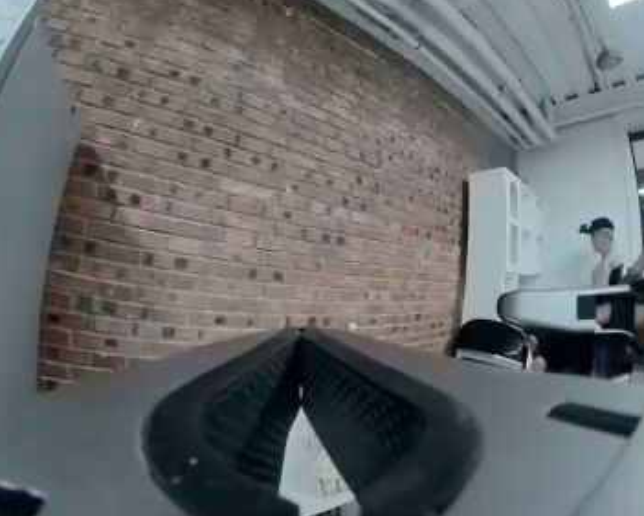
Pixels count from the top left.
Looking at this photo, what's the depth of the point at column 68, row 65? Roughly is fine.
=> 0.54 metres.
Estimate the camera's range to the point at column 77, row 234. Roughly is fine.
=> 0.66 metres.
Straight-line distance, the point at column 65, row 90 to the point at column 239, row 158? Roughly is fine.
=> 0.61 metres.
